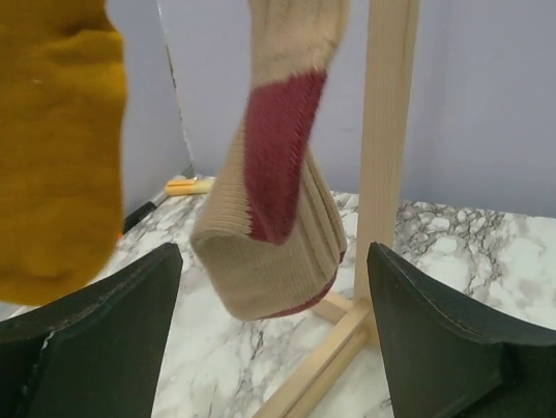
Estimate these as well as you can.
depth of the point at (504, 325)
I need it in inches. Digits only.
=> 3
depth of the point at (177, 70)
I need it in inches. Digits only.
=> 24
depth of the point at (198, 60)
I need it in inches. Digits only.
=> 23
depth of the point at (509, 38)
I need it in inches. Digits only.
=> 17
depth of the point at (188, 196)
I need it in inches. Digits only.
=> 23
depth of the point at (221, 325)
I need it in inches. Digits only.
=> 15
